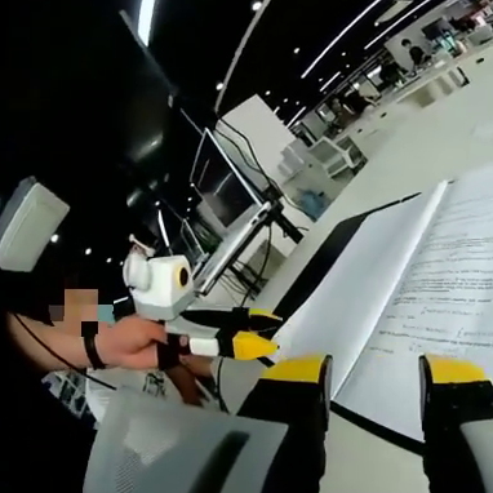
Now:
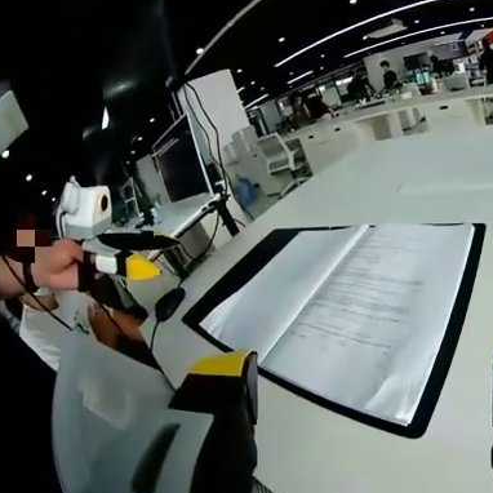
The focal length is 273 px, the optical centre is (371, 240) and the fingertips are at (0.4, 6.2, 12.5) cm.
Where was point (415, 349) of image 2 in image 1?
out of view
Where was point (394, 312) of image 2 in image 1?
out of view
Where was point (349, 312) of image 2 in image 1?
[451, 302]
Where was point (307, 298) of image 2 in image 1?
[389, 293]
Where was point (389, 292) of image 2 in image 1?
out of view
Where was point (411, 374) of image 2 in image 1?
out of view
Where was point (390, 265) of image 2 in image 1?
out of view
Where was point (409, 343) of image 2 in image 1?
out of view
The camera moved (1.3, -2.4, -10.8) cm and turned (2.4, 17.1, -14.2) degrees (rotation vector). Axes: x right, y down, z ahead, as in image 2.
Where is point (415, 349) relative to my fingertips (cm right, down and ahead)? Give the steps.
In image 1: out of view, so can't triangulate
Depth: about 24.0 cm
Right of the camera: about 4.2 cm
Down from the camera: about 10.2 cm
From the fingertips = (right, down, depth) - fingertips = (4.2, 10.2, 24.0) - (0.4, 6.2, 12.5) = (3.8, 4.0, 11.5) cm
If I closed now, would that point be between the fingertips? no
